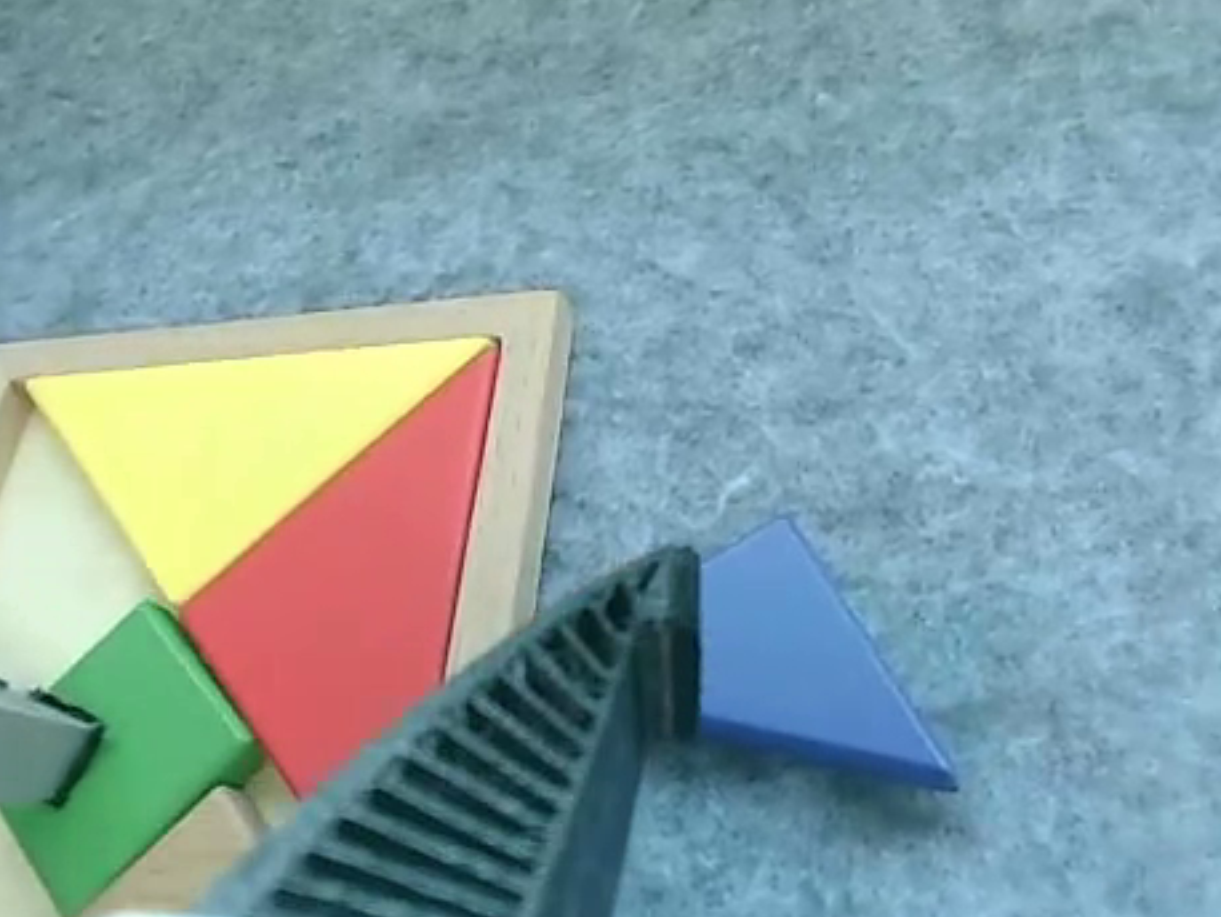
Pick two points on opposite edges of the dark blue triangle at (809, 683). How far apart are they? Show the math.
Actual span ≈ 2.6 cm
Edges: (718, 742), (873, 643)
Span in pixels = √((873 - 718)² + (742 - 643)²) = 184 px
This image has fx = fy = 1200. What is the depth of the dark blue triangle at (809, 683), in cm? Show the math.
Depth = focal length · actual span / span in pixels = 1200 · 2.6 / 184 = 17.0 cm
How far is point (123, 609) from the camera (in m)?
0.21
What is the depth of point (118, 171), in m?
0.27
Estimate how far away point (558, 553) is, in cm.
20.0
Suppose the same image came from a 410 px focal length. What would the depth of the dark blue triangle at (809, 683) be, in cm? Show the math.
Depth = focal length · actual span / span in pixels = 410 · 2.6 / 184 = 5.8 cm
